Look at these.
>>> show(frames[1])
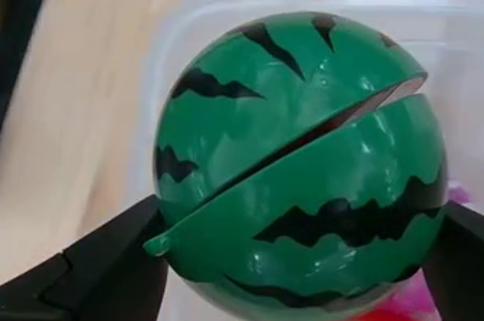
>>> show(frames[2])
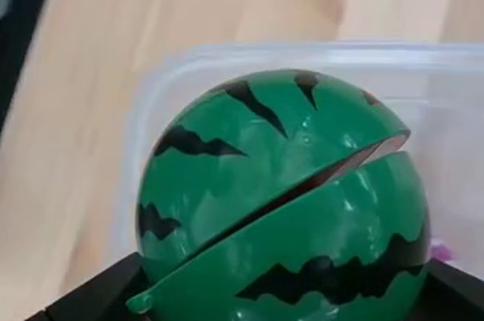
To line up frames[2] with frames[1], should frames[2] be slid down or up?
up
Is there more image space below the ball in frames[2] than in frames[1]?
no
